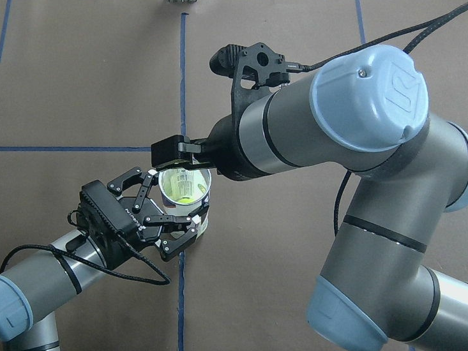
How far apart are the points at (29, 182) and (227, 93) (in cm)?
44.3
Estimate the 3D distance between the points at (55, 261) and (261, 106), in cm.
31.5
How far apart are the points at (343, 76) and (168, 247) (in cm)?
35.7
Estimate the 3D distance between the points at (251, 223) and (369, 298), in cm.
46.8
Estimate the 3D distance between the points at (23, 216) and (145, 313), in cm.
29.9
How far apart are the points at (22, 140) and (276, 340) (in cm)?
62.0
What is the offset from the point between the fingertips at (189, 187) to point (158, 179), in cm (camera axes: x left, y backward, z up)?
4.4, 3.0, 1.1
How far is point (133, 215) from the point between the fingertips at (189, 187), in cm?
10.3
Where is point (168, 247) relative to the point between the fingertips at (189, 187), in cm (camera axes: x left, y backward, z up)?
2.8, 7.2, -8.5
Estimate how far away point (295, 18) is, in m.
1.018
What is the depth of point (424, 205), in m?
0.375
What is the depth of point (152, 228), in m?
0.623
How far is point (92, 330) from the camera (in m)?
0.770
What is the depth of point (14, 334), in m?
0.535
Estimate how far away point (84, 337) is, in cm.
76.7
